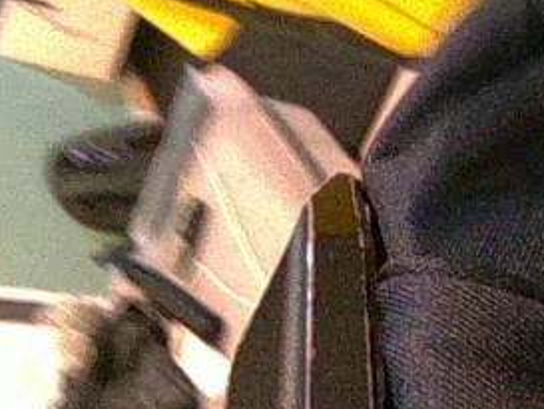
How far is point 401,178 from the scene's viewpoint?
0.297 feet

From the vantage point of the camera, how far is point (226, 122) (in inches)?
40.92

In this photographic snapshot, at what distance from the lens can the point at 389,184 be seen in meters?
0.091

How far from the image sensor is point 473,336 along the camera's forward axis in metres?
0.070

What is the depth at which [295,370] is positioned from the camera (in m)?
0.073

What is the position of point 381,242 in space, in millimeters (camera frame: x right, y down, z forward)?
(12, 4, 86)

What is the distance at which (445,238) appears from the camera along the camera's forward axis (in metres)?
0.084

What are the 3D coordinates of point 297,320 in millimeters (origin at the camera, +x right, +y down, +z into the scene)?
(2, 10, 76)

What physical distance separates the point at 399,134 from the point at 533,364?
1.43 inches

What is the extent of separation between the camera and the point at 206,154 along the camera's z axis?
1.099 meters

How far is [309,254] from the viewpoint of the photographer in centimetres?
8.0

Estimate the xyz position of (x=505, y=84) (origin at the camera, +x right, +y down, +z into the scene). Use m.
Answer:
(0.026, -0.013, 0.089)

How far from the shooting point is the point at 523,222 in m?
0.083
